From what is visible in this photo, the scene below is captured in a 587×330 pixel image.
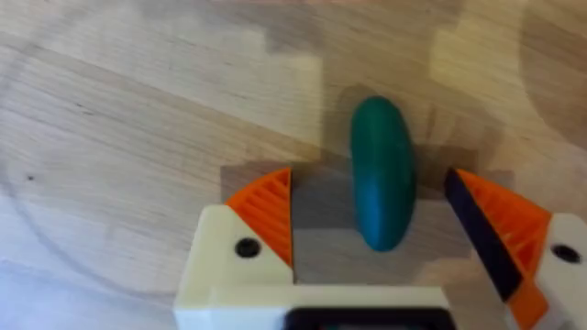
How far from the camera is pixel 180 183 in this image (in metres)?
0.200

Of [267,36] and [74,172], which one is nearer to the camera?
[267,36]

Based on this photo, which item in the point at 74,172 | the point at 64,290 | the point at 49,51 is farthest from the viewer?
the point at 64,290

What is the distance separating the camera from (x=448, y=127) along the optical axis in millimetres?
195

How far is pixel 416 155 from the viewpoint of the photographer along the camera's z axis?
0.200 metres

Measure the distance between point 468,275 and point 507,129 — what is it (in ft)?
0.337

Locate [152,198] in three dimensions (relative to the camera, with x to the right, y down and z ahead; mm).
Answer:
(-84, 18, 202)

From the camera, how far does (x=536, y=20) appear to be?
17.8 cm

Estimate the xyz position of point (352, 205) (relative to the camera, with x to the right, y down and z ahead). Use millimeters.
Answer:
(39, 23, 209)

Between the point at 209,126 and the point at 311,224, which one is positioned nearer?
the point at 209,126

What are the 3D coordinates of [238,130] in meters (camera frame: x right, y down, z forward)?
(-0.030, -0.022, 0.190)

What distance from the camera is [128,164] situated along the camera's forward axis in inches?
7.66

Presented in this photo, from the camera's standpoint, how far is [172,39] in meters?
0.173

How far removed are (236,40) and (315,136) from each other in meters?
0.067

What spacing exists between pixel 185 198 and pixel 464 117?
172mm

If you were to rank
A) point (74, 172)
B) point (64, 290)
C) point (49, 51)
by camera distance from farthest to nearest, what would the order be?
point (64, 290), point (74, 172), point (49, 51)

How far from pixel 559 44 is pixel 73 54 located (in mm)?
260

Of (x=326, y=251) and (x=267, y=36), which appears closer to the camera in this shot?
(x=267, y=36)

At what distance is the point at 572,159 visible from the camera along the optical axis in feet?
0.671

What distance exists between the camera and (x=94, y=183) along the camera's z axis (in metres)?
0.198

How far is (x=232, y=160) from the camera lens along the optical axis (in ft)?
0.644

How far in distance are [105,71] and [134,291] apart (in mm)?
142

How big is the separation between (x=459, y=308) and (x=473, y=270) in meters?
0.032
